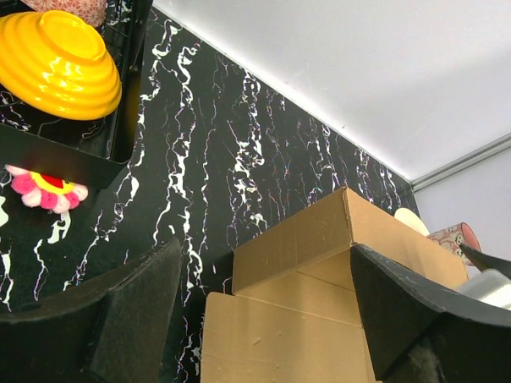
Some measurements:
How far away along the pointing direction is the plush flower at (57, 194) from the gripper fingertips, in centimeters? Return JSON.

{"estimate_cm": 11.4}

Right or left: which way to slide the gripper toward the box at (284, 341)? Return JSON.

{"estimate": "right"}

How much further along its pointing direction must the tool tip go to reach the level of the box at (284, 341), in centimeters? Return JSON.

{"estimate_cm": 5.8}

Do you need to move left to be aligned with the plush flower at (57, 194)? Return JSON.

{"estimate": true}

